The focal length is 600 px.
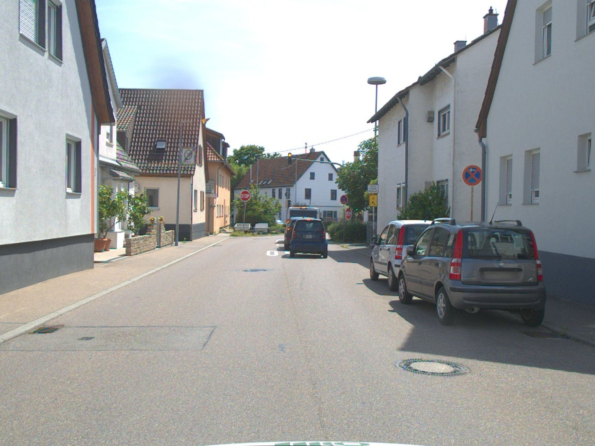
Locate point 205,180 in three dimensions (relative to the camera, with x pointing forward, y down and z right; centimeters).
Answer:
(4440, -299, -683)

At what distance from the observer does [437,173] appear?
25034mm

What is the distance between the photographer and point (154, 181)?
3673 cm

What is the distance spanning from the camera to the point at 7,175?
37.1 feet

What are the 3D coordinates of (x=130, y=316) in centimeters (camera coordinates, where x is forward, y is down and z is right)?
(925, 138, -258)

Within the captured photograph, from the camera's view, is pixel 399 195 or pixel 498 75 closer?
pixel 498 75

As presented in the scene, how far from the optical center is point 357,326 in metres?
8.73

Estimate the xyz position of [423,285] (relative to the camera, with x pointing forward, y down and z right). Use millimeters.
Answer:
(10182, 1007, 2119)

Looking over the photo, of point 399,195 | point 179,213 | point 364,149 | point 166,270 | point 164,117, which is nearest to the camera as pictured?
point 166,270

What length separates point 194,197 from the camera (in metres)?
38.3

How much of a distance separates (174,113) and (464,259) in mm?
33278

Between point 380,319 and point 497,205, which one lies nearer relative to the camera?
point 380,319

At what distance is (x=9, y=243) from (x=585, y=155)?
10.9 meters

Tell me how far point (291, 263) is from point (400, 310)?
10.2m

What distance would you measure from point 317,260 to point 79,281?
10378 millimetres

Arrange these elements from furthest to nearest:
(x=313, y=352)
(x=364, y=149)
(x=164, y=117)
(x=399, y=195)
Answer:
(x=364, y=149)
(x=164, y=117)
(x=399, y=195)
(x=313, y=352)

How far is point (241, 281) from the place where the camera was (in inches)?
567

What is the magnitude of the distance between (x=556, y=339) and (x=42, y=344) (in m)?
6.69

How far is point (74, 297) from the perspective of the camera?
11167 mm

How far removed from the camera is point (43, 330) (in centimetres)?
832

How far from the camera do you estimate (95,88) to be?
52.7ft

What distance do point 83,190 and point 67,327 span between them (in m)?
7.61

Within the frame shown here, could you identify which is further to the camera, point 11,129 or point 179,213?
point 179,213
